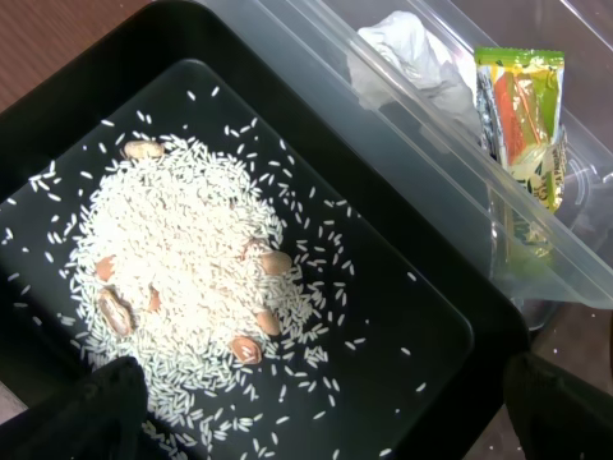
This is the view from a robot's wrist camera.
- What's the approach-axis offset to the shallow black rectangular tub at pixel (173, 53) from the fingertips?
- 18.9 cm
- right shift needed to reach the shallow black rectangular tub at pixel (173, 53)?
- no
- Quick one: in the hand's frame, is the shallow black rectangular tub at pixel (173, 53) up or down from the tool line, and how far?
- 6.0 cm up
